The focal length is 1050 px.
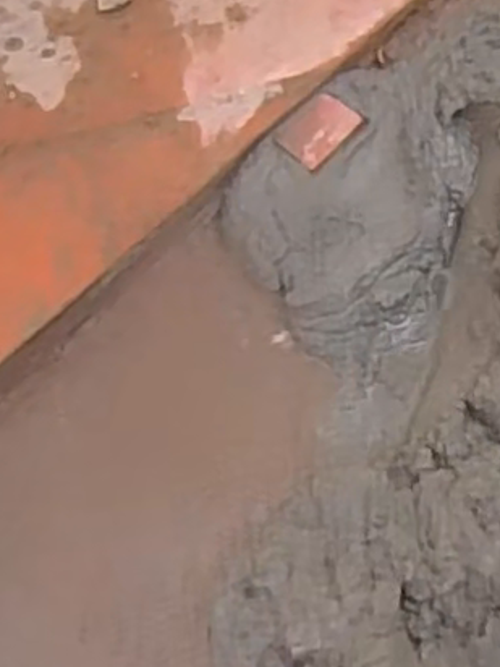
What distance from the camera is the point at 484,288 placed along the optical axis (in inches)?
23.36

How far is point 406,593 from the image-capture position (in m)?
0.559

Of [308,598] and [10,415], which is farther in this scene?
[10,415]

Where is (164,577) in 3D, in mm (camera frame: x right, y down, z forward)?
(-47, 135, 623)

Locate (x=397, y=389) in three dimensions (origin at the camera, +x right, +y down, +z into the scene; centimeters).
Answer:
(8.9, 3.3, 63.2)

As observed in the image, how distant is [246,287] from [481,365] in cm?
16.7

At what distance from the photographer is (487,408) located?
577 millimetres

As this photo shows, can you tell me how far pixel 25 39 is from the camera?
2.383ft

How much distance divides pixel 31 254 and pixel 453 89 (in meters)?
0.296

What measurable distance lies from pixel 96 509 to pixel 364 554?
0.170 metres

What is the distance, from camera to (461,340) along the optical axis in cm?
60.3

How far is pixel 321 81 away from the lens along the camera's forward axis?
2.258ft

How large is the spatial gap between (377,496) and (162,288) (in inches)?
8.06

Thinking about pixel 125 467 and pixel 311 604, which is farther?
pixel 125 467

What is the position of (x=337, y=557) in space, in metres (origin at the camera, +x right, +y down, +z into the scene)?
(0.046, 0.115, 0.561)

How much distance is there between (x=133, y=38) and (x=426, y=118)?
21.1 cm

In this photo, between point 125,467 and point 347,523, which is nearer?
point 347,523

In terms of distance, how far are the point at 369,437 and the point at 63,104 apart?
0.300 metres

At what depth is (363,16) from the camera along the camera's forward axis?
2.297 feet

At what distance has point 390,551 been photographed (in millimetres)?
563

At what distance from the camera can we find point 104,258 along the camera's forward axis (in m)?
0.646
